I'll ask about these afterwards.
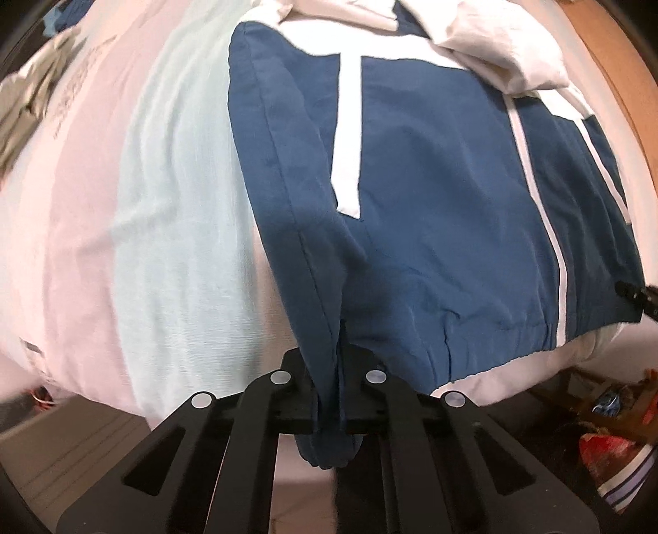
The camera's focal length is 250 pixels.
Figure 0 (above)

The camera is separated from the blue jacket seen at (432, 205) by 16.1 cm.
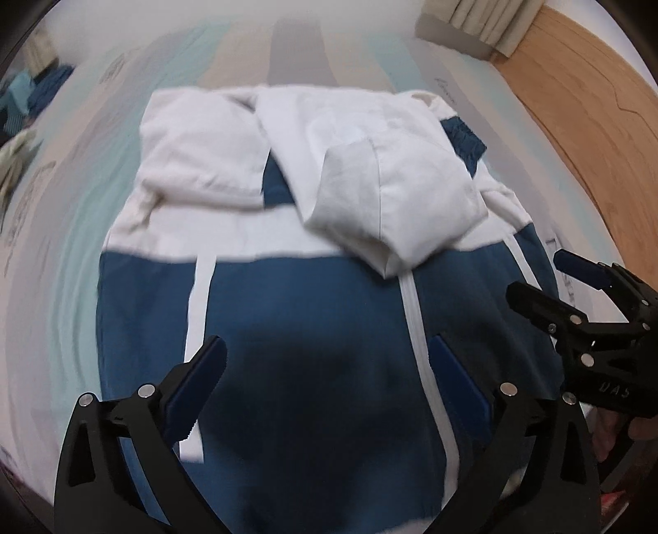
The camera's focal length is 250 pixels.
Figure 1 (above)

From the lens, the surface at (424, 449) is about 16.1 cm away.
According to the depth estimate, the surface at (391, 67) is 49.3 cm from the camera.
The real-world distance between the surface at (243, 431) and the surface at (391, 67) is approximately 76.8 cm.
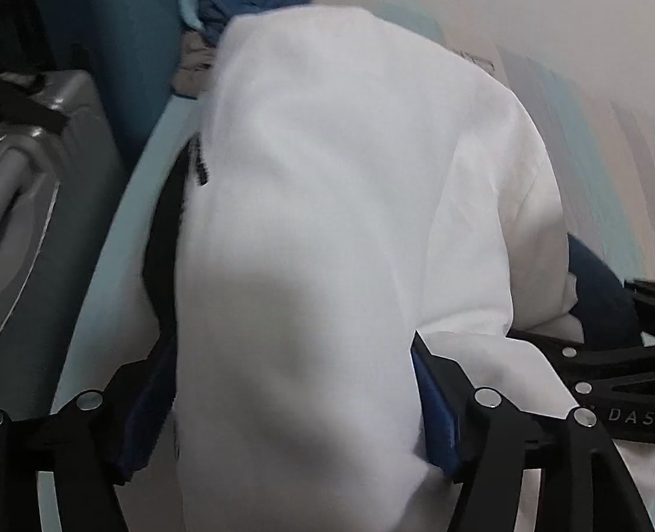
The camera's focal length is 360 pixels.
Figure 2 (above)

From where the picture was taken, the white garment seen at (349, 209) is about 8.8 cm away.
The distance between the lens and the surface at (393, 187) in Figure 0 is 16.1 cm.
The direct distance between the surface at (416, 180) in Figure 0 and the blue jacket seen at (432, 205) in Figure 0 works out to 2.2 cm.
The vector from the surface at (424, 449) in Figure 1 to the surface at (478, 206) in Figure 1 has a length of 21.1 cm.
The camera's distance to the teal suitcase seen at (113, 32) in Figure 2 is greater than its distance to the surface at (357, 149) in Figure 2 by 19.9 cm.
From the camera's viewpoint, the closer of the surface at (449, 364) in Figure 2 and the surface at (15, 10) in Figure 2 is the surface at (449, 364) in Figure 2.
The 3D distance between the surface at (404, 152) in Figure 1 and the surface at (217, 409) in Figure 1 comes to 22.5 cm.
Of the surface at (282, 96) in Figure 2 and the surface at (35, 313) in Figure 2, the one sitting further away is the surface at (35, 313) in Figure 2.
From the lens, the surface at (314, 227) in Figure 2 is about 8.1 cm away.
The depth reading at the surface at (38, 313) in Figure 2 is 27.5 cm.
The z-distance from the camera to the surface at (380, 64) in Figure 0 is 17.2 cm.
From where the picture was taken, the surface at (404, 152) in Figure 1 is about 16.3 cm away.
